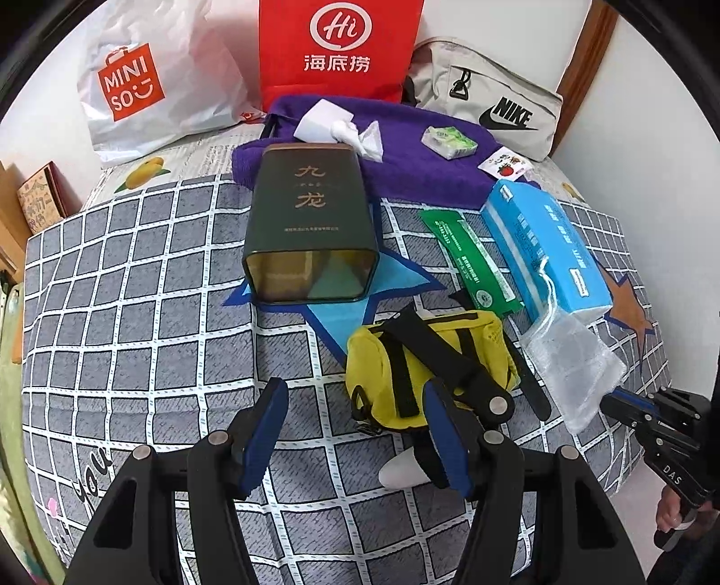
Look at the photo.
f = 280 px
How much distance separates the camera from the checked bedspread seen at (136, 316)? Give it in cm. Somewhere near 17.0 centimeters.
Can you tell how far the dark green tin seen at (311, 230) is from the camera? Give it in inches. Around 5.9 inches.
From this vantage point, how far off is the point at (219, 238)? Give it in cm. Maybe 20.8 centimeters.
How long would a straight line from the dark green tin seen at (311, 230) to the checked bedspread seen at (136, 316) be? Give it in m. Best guess: 0.160 meters.
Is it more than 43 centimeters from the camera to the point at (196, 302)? No
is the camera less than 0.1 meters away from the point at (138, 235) No
